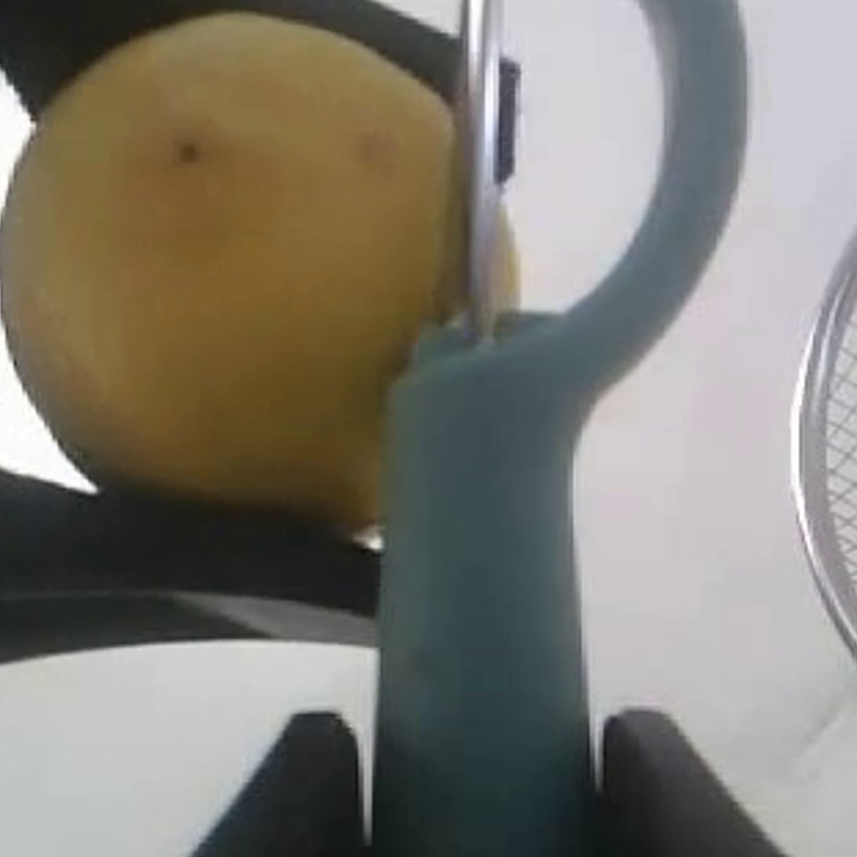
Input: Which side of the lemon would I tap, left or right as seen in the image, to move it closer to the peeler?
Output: left
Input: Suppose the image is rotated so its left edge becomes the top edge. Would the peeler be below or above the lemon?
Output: below
